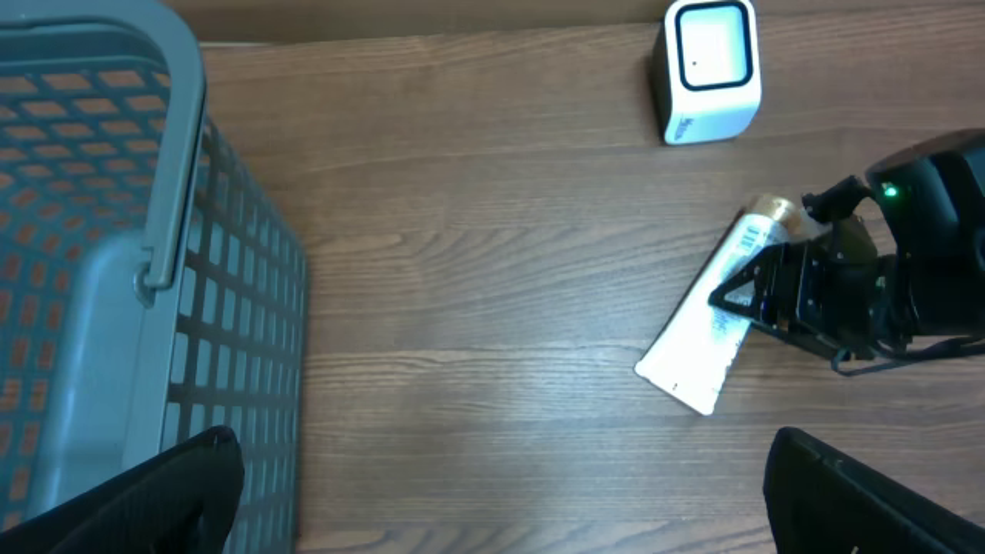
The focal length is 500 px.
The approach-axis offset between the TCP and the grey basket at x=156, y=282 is 131 mm.
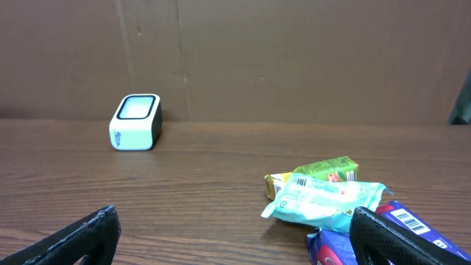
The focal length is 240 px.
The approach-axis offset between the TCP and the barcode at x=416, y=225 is 115 mm.
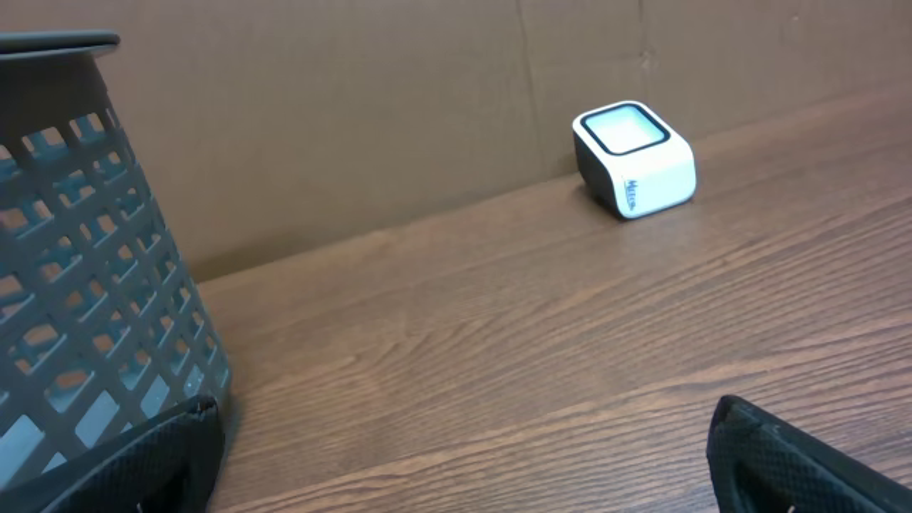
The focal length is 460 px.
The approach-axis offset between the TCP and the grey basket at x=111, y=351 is 122 mm.
